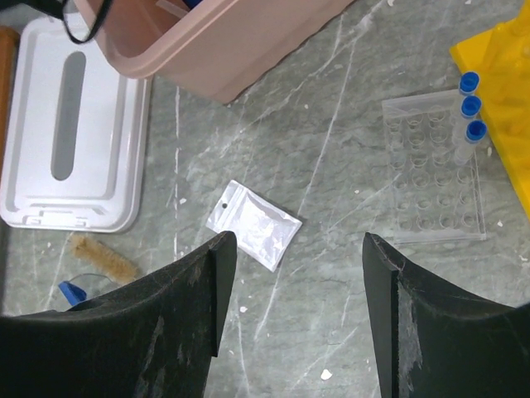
[request] Placing a thin print of this photo face up on a lightbox and looking down, which side would the white lid seen at (68, 190) appear on: right or left?
[reply] Left
[request] For a viewer looking at a mirror reflection of this photo, which item sits on the left-hand side, the white lid seen at (68, 190) or the white packet seen at (263, 227)?
[reply] The white packet
